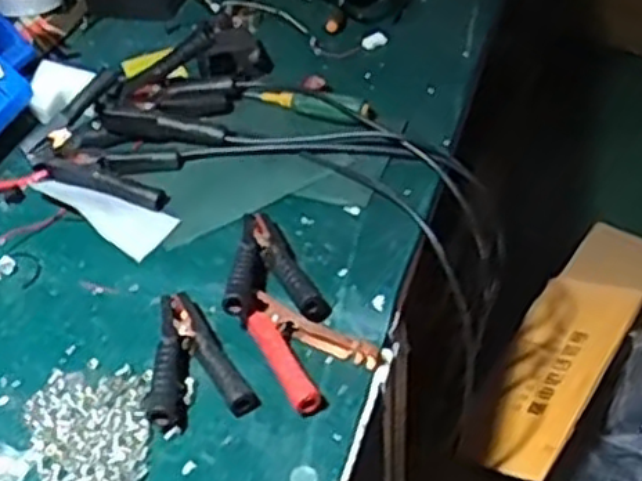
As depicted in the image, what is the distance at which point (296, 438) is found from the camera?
0.691m

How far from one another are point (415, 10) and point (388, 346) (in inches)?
22.88

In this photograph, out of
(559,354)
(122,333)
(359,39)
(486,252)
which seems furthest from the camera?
(559,354)

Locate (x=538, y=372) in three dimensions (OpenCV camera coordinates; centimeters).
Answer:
(31.9, 19.4, 128.9)

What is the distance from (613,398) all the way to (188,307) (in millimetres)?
823

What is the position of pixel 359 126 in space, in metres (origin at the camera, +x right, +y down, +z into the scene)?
(0.042, -0.126, 0.969)

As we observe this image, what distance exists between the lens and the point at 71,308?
2.658 ft

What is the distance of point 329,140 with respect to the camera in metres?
0.968

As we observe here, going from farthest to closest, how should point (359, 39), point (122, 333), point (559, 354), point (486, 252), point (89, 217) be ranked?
point (559, 354) > point (359, 39) > point (486, 252) > point (89, 217) > point (122, 333)

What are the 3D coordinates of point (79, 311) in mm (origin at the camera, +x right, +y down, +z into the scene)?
(-227, 67, 806)

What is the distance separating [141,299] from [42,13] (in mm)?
474

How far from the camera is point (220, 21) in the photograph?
1.148 m

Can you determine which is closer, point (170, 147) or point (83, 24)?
point (170, 147)

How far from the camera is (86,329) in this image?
789 millimetres

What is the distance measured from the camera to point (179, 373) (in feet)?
2.381

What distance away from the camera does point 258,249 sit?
815 mm

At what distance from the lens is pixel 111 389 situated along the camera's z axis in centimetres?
73.2

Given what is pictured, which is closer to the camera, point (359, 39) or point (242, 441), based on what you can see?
point (242, 441)

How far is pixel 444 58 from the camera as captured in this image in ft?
3.463

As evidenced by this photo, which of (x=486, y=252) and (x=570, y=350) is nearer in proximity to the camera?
(x=486, y=252)

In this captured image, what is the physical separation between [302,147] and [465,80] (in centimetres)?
20.2

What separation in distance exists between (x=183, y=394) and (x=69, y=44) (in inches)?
24.02

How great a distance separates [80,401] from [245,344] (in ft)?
0.494
